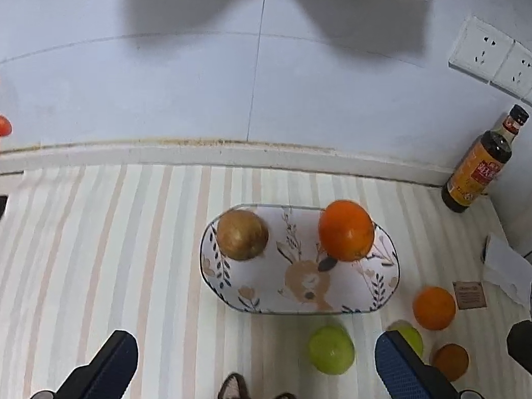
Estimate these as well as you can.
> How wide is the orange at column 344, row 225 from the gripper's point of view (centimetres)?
7.3 cm.
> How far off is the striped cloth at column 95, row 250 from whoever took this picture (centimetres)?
40.7 cm.
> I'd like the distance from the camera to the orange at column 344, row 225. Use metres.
0.380 m.
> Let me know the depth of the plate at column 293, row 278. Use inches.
16.2 in.
